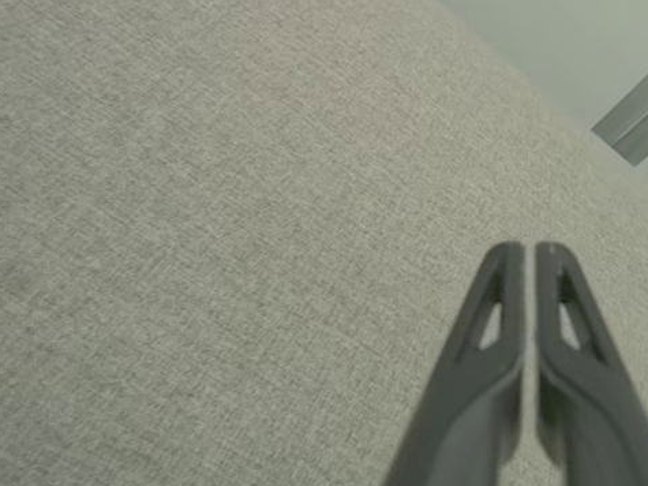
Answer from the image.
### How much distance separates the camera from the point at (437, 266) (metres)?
~0.260 meters

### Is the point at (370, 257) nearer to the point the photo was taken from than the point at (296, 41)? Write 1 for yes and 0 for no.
1

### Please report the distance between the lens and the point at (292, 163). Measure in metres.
~0.259 meters

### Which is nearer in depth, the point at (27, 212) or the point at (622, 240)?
the point at (27, 212)

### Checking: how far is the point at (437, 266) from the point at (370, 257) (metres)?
~0.030 meters

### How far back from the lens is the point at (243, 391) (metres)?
~0.199 meters

